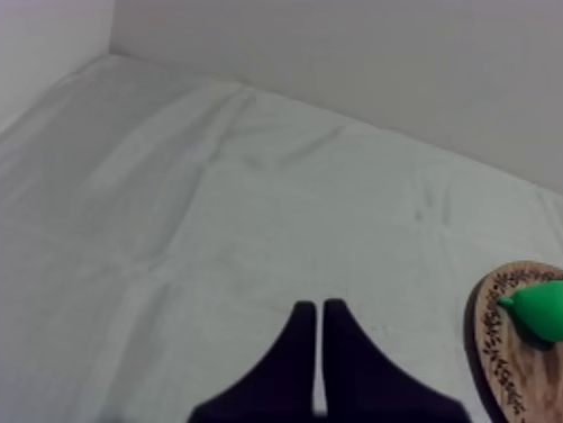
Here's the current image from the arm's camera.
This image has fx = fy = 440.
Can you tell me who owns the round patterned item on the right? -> I can't tell who owns it from what I see.
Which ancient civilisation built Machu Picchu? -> The Inca
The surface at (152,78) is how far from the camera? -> The depth of the surface at (152,78) is 624 mm.
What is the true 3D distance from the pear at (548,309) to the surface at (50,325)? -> Going straight from the pear at (548,309) to the surface at (50,325) covers 420 mm.
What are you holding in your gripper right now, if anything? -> I'm not holding anything.
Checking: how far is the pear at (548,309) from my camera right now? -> The z-distance from the camera to the pear at (548,309) is 331 mm.
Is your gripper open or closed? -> Closed, or very nearly
